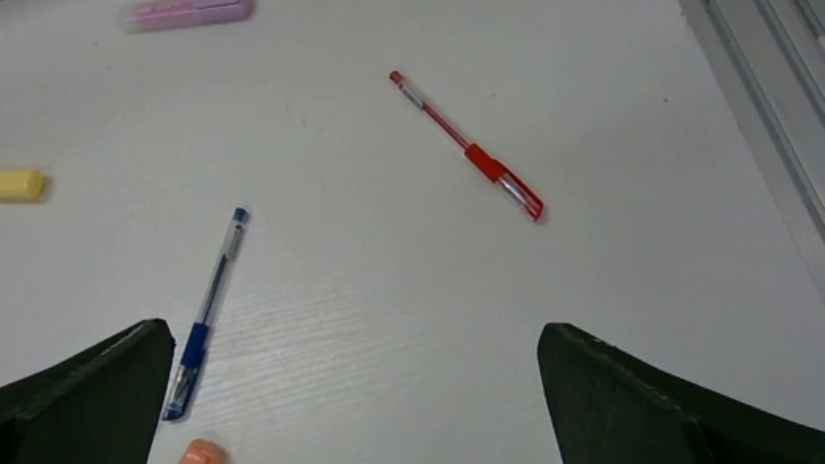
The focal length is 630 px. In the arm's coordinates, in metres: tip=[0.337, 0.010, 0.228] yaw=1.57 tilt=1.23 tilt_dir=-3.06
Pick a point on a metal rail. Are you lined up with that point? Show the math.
Metal rail: pixel (754, 43)
Going straight down, the gripper lands at: (451, 423)
Offset right in the picture ~ 0.207 m
Offset up in the picture ~ 0.234 m
Picture right, in the arm's axes = (cos(yaw), sin(yaw)) = (cos(1.57), sin(1.57)) = (0.001, 1.000)
Picture up, in the arm's axes = (-sin(yaw), cos(yaw)) = (-1.000, 0.001)
Move = offset right * picture right + offset up * picture up = 0.207 * (0.001, 1.000) + 0.234 * (-1.000, 0.001) = (-0.234, 0.207) m
Target = tip + move = (0.337, 0.010) + (-0.234, 0.207) = (0.103, 0.217) m
Length of the move = sqrt((-0.234)**2 + 0.207**2) = 0.312 m
Lined up (within 0.02 m)? 0.312 >= 0.02, so no
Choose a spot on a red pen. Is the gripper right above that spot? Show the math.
Red pen: pixel (467, 144)
Going straight down, the gripper lands at: (451, 423)
Offset right in the picture ~ 0.020 m
Offset up in the picture ~ 0.176 m
Picture right, in the arm's axes = (cos(yaw), sin(yaw)) = (cos(1.57), sin(1.57)) = (0.001, 1.000)
Picture up, in the arm's axes = (-sin(yaw), cos(yaw)) = (-1.000, 0.001)
Move = offset right * picture right + offset up * picture up = 0.020 * (0.001, 1.000) + 0.176 * (-1.000, 0.001) = (-0.176, 0.020) m
Target = tip + move = (0.337, 0.010) + (-0.176, 0.020) = (0.161, 0.030) m
Length of the move = sqrt((-0.176)**2 + 0.020**2) = 0.177 m
Lined up (within 0.02 m)? 0.177 >= 0.02, so no
